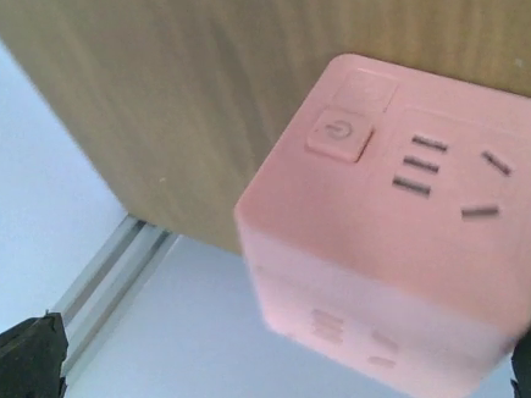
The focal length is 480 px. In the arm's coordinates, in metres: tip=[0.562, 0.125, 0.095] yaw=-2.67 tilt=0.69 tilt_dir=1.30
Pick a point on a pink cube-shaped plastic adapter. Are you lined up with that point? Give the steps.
Pink cube-shaped plastic adapter: at (394, 217)
Where the gripper would land if lowered straight down: (314, 290)
Offset right in the image ≈ 0.010 m
Offset up in the image ≈ 0.016 m
Image right, in the arm's axes = (cos(yaw), sin(yaw)) = (cos(-2.67), sin(-2.67)) = (-0.891, -0.454)
Image up, in the arm's axes = (-sin(yaw), cos(yaw)) = (0.454, -0.891)
Move = offset right × image right + offset up × image up = 0.010 × (-0.891, -0.454) + 0.016 × (0.454, -0.891) = (-0.002, -0.019) m
New position = tip + move = (0.562, 0.125) + (-0.002, -0.019) = (0.560, 0.106) m
Distance to move = √((-0.002)² + (-0.019)²) = 0.019 m
Lined up (within 0.02 m)? 0.019 < 0.02, so yes
